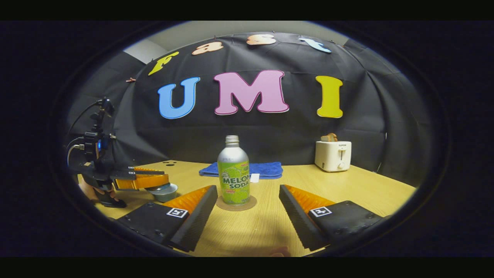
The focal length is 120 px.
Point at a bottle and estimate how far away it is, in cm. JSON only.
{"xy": [234, 175], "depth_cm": 23.9}
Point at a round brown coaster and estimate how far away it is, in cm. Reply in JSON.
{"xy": [229, 207], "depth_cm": 24.4}
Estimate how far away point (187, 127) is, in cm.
63.3
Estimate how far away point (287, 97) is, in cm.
54.5
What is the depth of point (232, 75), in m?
0.56
